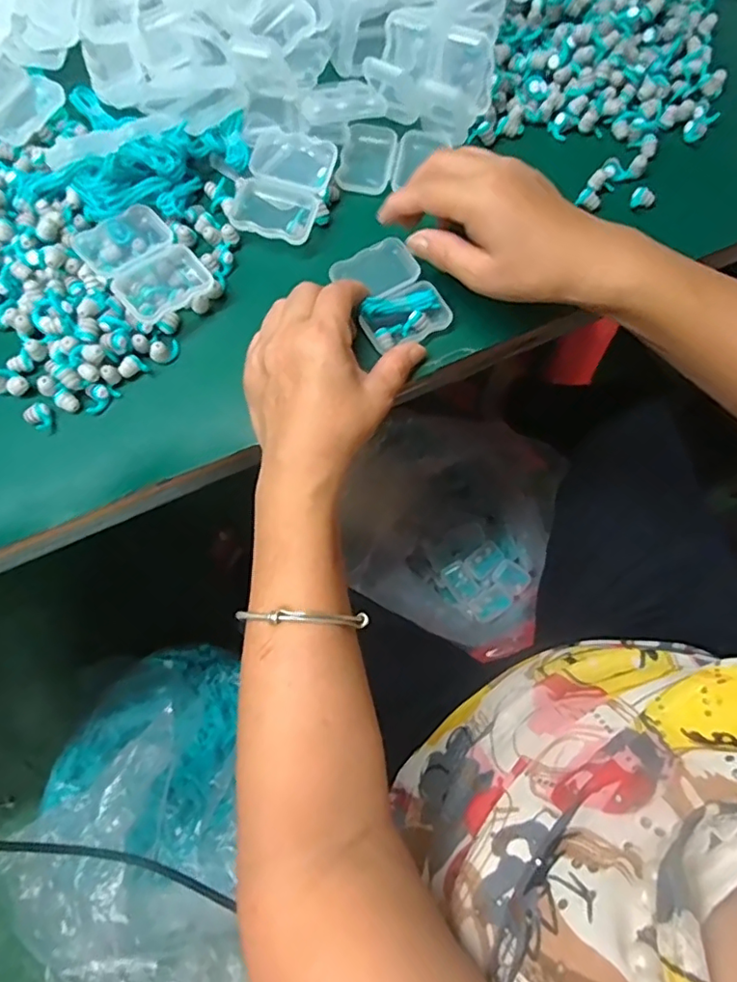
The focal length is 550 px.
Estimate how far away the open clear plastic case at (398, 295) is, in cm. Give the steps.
Edges: (361, 250), (420, 342)
Actual size ≈ 7.3 cm
Size in pixels = √((420 − 361)² + (342 − 250)²) = 109 px
Depth = focal length × actual size ÷ size in pixels = 550 × 7.3 ÷ 109 = 36.8 cm
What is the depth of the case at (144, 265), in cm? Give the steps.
Edges: (106, 220), (183, 309)
Actual size ≈ 7.6 cm
Size in pixels = √((183 − 106)² + (309 − 220)²) = 118 px
Depth = focal length × actual size ÷ size in pixels = 550 × 7.6 ÷ 118 = 35.4 cm
